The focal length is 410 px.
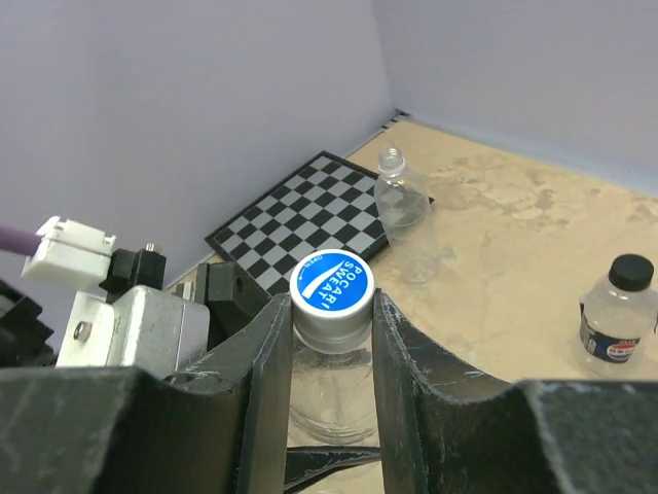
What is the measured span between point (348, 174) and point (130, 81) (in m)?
0.396

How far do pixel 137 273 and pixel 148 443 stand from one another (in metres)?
0.099

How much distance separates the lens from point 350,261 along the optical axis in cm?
14.0

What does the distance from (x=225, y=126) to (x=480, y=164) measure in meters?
0.468

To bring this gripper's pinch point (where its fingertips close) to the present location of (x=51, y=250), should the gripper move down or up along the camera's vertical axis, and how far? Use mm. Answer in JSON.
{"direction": "up", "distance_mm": 19}

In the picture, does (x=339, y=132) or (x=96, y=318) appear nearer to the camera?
(x=96, y=318)

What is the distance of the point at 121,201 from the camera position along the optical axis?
0.685 metres

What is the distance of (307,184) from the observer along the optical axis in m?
0.806

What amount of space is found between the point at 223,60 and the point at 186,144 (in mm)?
158

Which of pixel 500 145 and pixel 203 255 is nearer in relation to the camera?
pixel 500 145

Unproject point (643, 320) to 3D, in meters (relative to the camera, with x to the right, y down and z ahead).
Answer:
(0.268, 0.059, 0.349)

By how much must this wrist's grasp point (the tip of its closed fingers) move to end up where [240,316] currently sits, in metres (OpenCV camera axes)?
(-0.044, 0.012, 0.039)

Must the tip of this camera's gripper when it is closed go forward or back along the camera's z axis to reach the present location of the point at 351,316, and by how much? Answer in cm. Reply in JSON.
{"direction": "back", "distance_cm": 3.4}

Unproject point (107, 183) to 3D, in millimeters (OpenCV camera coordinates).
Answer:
(-377, -114, 659)

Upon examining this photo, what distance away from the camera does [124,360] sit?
10.3cm

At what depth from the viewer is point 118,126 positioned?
634mm

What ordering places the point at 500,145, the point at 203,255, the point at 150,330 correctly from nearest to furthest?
the point at 150,330, the point at 500,145, the point at 203,255

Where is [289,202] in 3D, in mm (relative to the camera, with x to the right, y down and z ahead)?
(-92, -98, 784)

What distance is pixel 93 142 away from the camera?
24.48 inches

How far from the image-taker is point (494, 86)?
0.707 m

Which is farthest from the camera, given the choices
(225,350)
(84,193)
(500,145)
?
(500,145)

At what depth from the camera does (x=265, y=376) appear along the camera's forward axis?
7.6 centimetres

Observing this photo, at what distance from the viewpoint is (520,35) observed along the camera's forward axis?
61.2 cm

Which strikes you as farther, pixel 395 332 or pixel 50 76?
pixel 50 76

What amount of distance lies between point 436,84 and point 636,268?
598 millimetres

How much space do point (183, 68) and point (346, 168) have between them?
1.100 feet

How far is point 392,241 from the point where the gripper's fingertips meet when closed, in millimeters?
402
